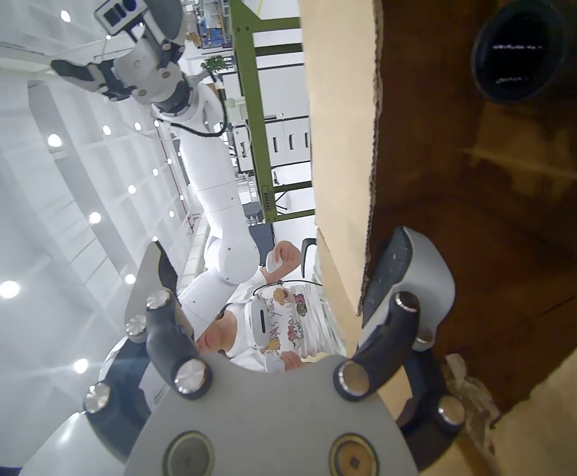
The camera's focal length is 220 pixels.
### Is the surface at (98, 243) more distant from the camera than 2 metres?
yes

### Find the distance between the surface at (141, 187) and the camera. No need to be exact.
5.7 metres

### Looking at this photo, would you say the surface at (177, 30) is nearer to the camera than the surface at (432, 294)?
no

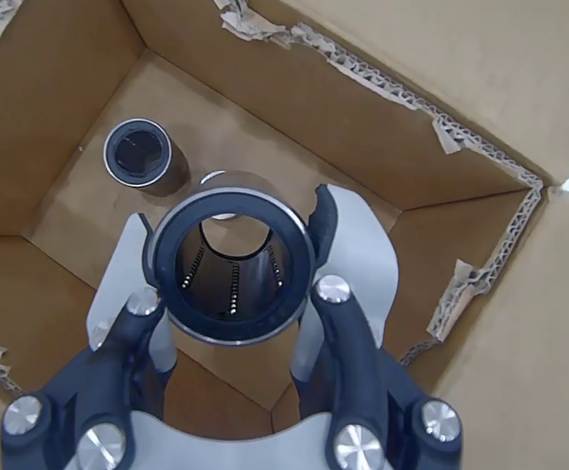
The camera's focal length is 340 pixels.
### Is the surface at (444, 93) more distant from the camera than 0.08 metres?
yes

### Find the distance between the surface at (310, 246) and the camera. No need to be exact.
0.1 metres

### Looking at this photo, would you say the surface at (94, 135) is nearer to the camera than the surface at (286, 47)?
no

